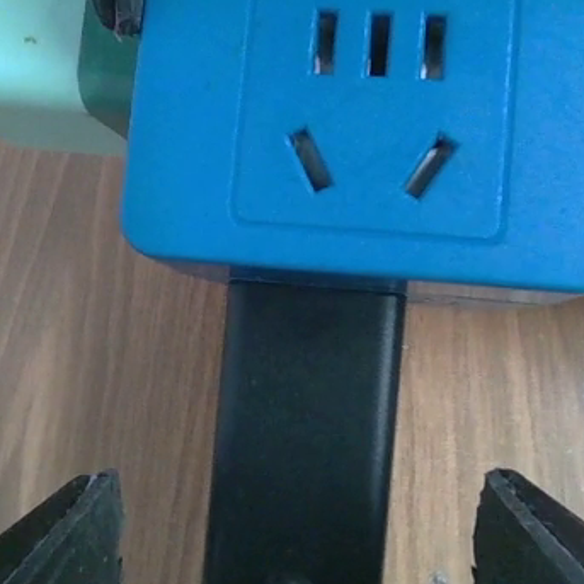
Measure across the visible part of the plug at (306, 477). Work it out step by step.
Real span ≈ 2.5 cm
Edge pixels: (214, 469), (388, 484)
Span in pixels = √((388 - 214)² + (484 - 469)²) = 175 px
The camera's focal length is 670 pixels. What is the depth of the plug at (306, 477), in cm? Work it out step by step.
Depth = focal length · real span / span in pixels = 670 · 2.5 / 175 = 9.6 cm
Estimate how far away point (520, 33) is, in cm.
7.5
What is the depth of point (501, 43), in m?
0.08
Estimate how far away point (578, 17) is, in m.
0.07
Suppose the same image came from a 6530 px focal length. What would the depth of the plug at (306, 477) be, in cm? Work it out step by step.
Depth = focal length · real span / span in pixels = 6530 · 2.5 / 175 = 93.3 cm
